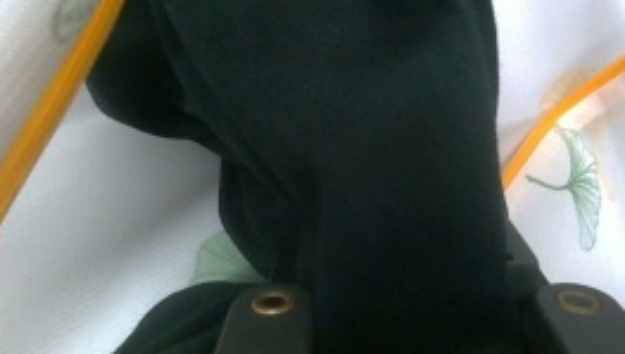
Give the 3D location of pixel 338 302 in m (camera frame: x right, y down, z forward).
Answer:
(0.004, 0.017, 0.069)

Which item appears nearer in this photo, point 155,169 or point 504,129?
point 155,169

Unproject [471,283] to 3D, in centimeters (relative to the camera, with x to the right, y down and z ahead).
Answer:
(2.2, 1.5, 6.8)

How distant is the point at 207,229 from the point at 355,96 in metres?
0.103

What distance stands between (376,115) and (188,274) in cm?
10.6

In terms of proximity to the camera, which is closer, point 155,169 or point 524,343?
point 524,343

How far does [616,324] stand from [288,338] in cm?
4.3

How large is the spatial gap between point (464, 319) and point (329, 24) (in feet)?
0.148

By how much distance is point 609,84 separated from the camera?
0.222 metres

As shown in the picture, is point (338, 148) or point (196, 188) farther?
point (196, 188)

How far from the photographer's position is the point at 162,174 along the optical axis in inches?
6.33

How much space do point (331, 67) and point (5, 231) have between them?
0.116 metres

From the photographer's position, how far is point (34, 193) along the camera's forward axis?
0.486 ft

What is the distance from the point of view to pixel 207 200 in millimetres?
164

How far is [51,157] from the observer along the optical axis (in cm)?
15.2

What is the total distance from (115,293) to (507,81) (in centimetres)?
17.1

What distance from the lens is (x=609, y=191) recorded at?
0.219 m

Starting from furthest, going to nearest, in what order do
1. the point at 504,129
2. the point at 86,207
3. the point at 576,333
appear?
the point at 504,129
the point at 86,207
the point at 576,333

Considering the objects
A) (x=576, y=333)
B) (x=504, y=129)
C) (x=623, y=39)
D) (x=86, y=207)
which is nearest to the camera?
(x=576, y=333)

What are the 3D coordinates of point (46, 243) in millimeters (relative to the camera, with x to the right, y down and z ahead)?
(-73, 19, 147)

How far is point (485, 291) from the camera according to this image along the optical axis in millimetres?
69

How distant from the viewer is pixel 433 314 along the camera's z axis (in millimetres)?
69

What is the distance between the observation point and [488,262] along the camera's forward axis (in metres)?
0.069
